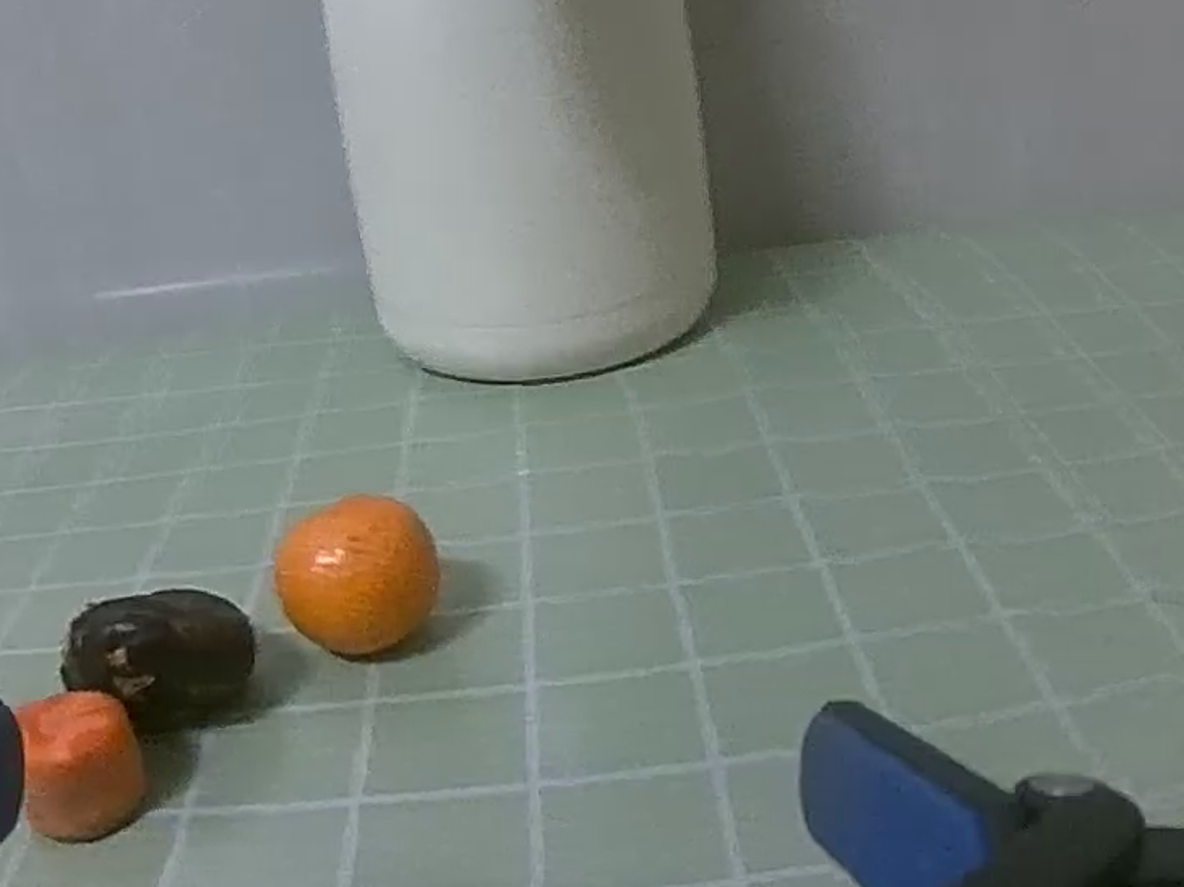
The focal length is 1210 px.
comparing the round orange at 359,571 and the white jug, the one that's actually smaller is the round orange.
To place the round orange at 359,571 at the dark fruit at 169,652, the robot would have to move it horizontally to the left in the image.
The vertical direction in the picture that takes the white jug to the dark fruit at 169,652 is down.
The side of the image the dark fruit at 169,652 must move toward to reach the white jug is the right.
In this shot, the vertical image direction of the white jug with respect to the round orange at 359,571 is up.
